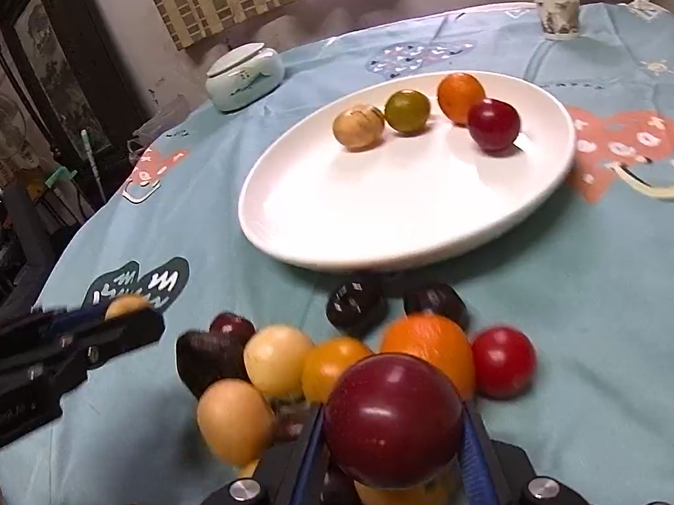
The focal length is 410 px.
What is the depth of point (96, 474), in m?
0.204
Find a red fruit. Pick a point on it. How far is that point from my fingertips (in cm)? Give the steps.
Where the fingertips would meet: at (399, 422), depth ≈ 12.9 cm
Red fruit: at (394, 419), depth ≈ 9.7 cm
Ahead = object depth - fingertip depth = 9.7 - 12.9 = -3.2 cm
Right of the fingertips ≈ -0.1 cm
Down from the fingertips ≈ -1.0 cm
Straight-line distance = √(ahead² + right² + down²) = √((-3.2)² + (-0.1)² + (-1.0)²) = 3.4 cm
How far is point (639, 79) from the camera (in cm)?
30.4
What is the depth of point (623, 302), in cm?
18.3
